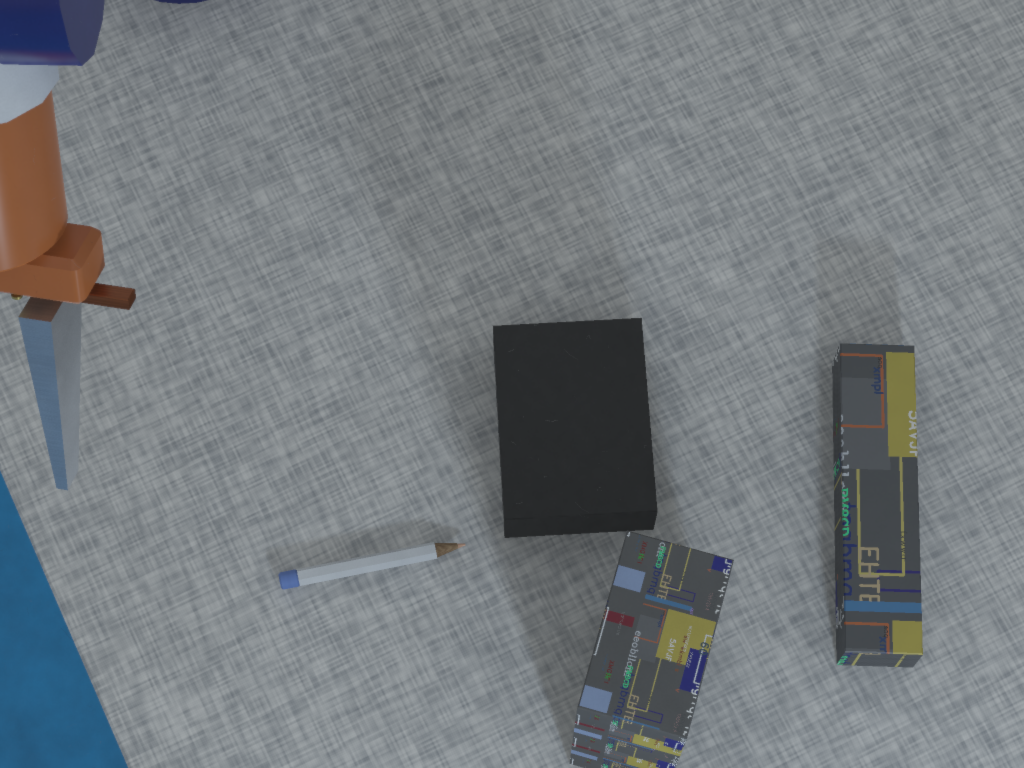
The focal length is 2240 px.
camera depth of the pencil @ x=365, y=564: 1.37 m
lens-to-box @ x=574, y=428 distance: 1.37 m
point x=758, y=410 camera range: 1.42 m
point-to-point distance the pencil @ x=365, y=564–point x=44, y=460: 0.22 m
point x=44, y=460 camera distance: 1.41 m
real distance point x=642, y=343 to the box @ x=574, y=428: 0.07 m
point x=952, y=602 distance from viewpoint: 1.38 m
